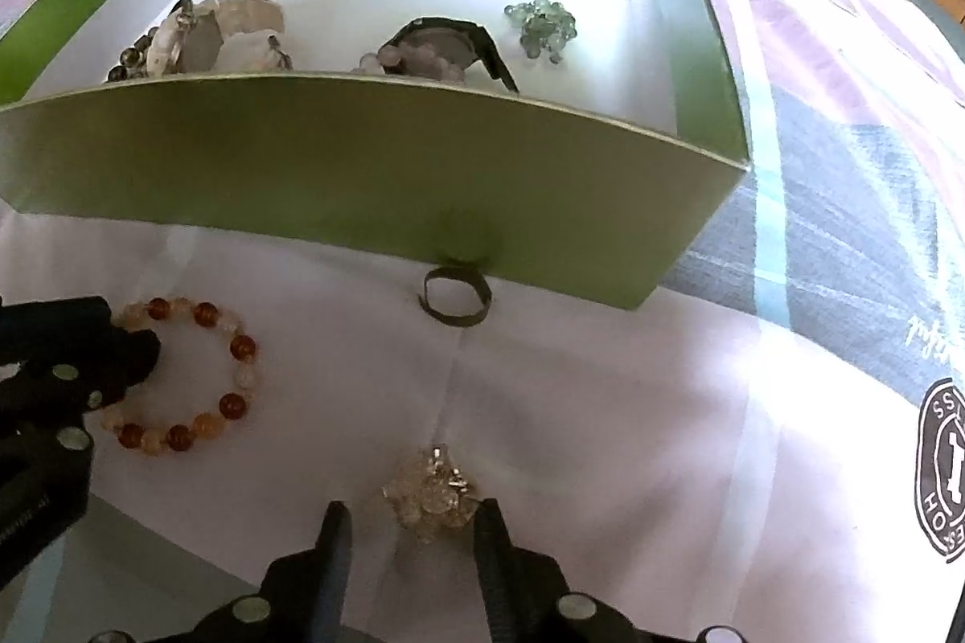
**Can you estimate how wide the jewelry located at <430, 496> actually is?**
22 mm

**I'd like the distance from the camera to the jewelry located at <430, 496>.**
130 mm

